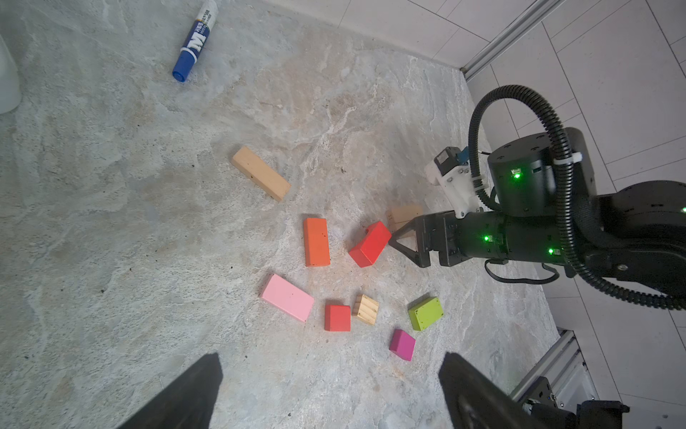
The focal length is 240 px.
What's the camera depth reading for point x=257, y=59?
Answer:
Its depth is about 36.3cm.
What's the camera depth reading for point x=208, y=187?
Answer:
Its depth is about 28.4cm.
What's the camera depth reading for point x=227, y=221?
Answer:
Its depth is about 28.5cm.
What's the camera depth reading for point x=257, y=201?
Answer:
Its depth is about 30.9cm.
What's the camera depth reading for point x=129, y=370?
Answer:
Its depth is about 21.3cm.
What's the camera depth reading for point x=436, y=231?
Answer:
Its depth is about 31.9cm.
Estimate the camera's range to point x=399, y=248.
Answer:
37.1cm, roughly.
